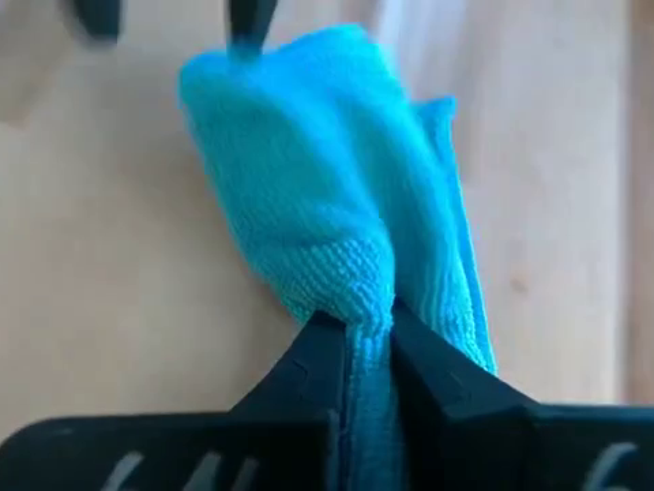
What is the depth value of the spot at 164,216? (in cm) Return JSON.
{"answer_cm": 10.7}
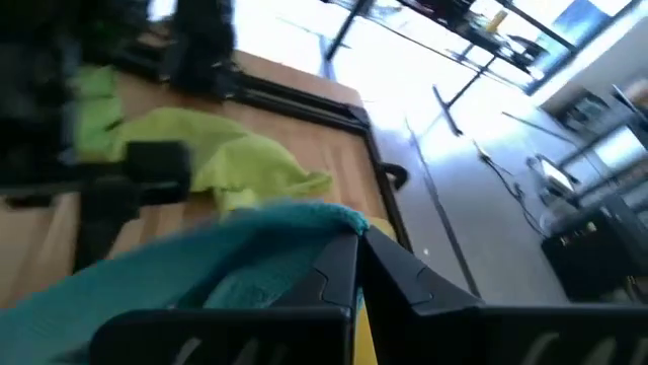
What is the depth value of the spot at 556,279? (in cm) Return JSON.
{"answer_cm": 256.5}
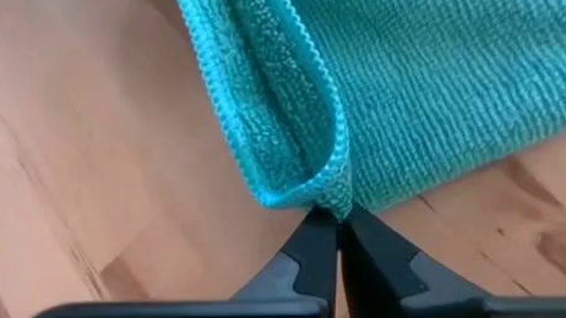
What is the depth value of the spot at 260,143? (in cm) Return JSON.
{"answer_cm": 11.4}
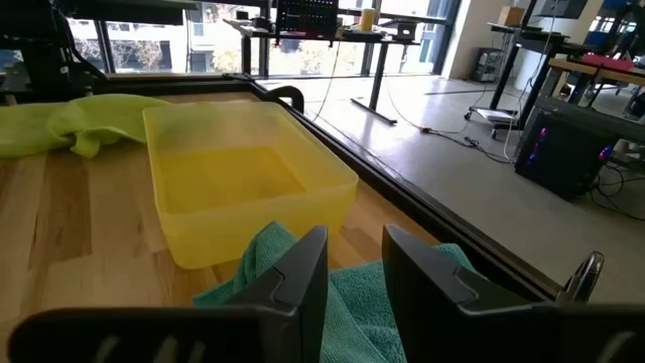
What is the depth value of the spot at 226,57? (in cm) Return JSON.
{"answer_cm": 363.0}
